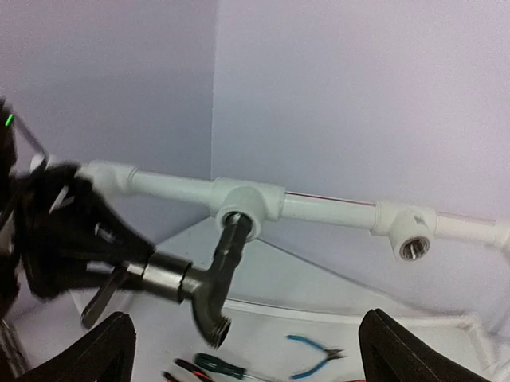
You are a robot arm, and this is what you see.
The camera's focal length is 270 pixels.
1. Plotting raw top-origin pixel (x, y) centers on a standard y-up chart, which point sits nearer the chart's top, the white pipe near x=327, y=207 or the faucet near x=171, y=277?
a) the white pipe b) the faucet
b)
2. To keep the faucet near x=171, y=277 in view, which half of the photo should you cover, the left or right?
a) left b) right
b)
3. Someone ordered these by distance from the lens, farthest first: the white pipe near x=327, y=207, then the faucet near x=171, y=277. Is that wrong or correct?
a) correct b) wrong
a)
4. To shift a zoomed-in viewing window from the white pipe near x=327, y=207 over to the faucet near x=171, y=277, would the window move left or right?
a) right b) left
b)
